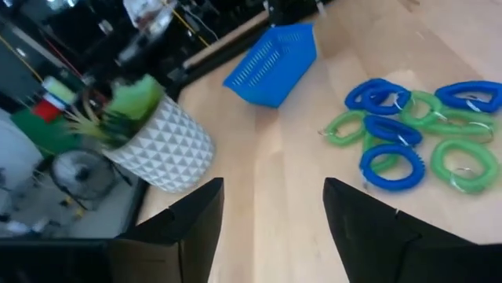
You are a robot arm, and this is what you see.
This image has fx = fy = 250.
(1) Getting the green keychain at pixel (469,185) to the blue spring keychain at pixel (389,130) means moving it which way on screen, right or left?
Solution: left
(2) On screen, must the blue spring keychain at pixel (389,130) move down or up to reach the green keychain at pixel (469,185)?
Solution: down
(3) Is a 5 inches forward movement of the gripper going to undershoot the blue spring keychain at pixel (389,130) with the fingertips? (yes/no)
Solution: Yes.
